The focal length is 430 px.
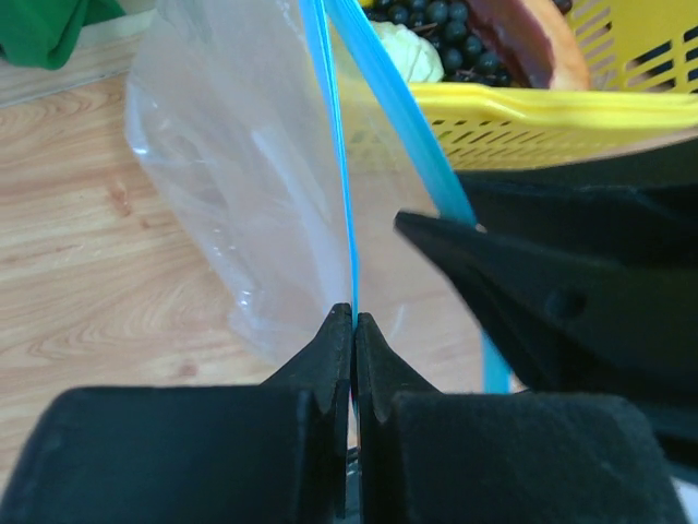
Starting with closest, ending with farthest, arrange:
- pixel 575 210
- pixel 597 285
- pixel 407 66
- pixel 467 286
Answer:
pixel 597 285 → pixel 575 210 → pixel 467 286 → pixel 407 66

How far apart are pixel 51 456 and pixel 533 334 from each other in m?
0.121

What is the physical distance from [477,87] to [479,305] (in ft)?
0.378

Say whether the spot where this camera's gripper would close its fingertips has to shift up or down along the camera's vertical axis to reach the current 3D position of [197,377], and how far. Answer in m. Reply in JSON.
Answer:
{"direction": "down", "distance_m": 0.085}

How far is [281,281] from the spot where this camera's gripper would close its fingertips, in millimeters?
273

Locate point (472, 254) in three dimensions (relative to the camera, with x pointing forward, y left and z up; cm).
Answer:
(12.3, -3.4, 0.3)

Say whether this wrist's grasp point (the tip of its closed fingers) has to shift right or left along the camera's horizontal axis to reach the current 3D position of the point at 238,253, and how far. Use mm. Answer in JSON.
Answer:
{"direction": "left", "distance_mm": 113}

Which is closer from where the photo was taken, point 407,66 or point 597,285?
point 597,285

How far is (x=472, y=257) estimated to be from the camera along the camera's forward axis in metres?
0.123

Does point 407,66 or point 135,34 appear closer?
point 407,66

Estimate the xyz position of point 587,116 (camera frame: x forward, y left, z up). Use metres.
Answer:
(0.215, -0.118, 0.076)

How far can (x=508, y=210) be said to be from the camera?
5.47 inches

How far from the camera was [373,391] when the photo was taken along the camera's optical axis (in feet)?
0.260

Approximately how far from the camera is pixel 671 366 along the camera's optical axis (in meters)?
0.070

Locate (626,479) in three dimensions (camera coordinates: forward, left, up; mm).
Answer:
(30, -20, -15)

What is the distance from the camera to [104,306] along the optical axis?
0.384 m

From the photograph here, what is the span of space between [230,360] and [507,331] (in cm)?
31.9

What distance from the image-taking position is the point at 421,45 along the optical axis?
316mm

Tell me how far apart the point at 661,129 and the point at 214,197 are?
1.151ft

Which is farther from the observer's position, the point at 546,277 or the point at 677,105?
the point at 677,105

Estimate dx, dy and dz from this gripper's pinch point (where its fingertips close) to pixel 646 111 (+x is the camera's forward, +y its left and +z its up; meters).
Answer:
(0.073, -0.154, 0.100)

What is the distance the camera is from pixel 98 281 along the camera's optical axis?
384 millimetres

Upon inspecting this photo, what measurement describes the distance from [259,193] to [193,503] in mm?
399

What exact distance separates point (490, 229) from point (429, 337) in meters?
0.302

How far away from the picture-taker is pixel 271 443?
0.106ft

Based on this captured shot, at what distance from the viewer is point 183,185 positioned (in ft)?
1.317

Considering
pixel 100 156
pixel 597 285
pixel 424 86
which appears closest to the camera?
pixel 597 285
